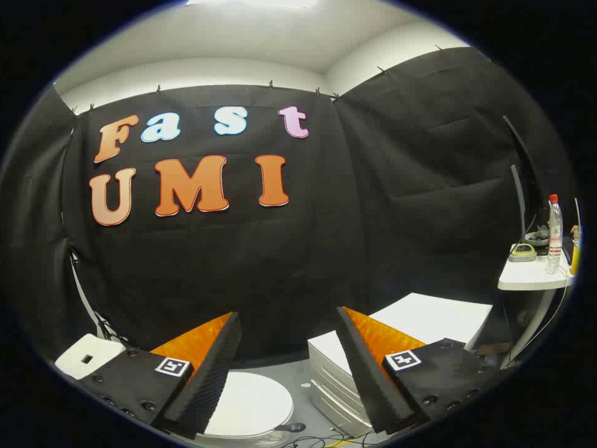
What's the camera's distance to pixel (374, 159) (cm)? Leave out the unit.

121.9

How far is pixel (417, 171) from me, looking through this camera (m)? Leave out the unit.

1.001

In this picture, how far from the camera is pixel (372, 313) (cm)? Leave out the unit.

130.8

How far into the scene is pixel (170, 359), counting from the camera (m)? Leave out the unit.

0.059

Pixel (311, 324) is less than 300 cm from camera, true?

yes

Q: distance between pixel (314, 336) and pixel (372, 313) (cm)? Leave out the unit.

46.7

